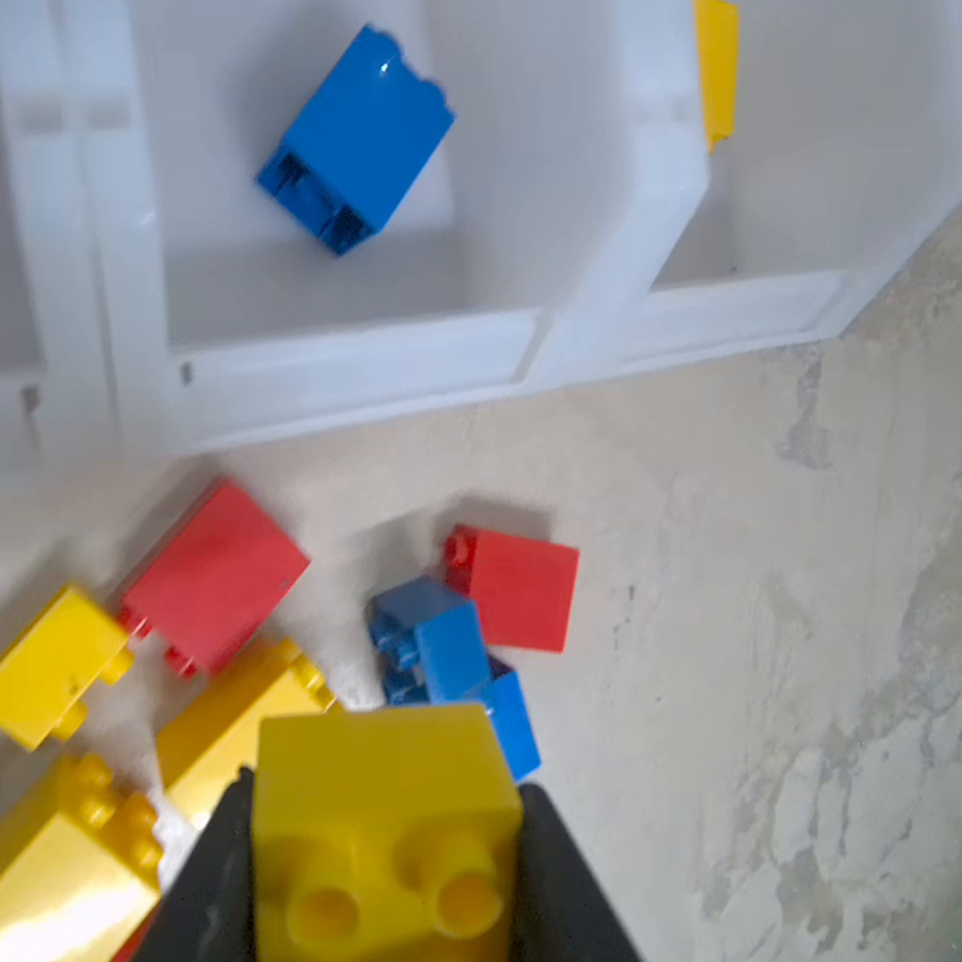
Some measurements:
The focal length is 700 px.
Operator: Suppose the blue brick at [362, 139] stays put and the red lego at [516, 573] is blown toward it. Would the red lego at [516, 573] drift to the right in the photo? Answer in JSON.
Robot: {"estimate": "no"}
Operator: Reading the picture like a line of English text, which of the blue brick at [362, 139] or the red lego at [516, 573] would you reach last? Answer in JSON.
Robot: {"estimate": "the red lego"}
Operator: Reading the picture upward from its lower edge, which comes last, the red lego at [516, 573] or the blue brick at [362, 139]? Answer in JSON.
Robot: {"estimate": "the blue brick"}
